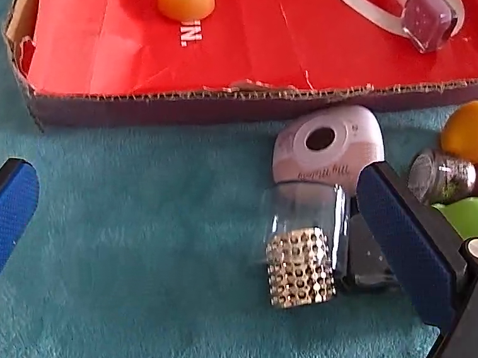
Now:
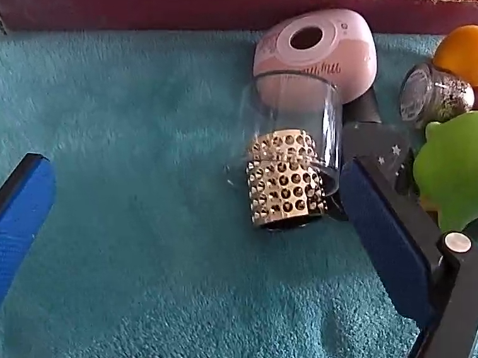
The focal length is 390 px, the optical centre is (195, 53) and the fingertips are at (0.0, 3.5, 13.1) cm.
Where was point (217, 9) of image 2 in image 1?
[239, 113]
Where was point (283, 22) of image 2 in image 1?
[300, 118]
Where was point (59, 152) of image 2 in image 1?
[101, 245]
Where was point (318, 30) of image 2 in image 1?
[330, 131]
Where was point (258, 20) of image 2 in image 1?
[278, 113]
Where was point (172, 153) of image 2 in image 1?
[201, 244]
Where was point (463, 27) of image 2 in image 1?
[470, 102]
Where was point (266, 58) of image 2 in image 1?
[284, 158]
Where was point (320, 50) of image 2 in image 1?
[332, 153]
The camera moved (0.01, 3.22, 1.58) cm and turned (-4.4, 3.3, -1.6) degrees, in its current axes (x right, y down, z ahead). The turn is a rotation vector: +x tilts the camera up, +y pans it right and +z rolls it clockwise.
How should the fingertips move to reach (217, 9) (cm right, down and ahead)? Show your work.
In image 1: (239, 113)
Lens distortion: small
Without the rotation = (239, 113) rotated by (4.4, -3.3, 1.6) degrees = (215, 83)
Disparity in y = 83 - 9 = 74 px
Pixels from centre = 83 - 53 = 30 px
Depth = (focal length * move down - pixels from centre * move ahead) / disparity = (390 * 3.22 - 30 * 1.58) / 74 = (1255.8 - 47.4) / 74 = 1208.4 / 74 = 16.3 cm
Right of the camera = (x - centre x) * depth / focal length = (217 - 195) * 16.3 / 390 = 0.9 cm
Down from the camera = (y - centre y) * depth / focal length = (9 - 53) * 16.3 / 390 = -1.8 cm
Offset = (right, down, depth) - fingertips = (0.9, -1.8, 16.3) - (0.0, 3.5, 13.1) = (0.9, -5.3, 3.2) cm
Between the fingers? no
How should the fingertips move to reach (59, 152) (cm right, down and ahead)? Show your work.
In image 1: (101, 245)
Lens distortion: too large to triangulate
Depth by eye ~ 13.8 cm
Right of the camera ~ -5.1 cm
Down from the camera ~ 3.8 cm
Offset = (right, down, depth) - fingertips = (-5.1, 3.8, 13.8) - (0.0, 3.5, 13.1) = (-5.1, 0.3, 0.7) cm
Between the fingers? no
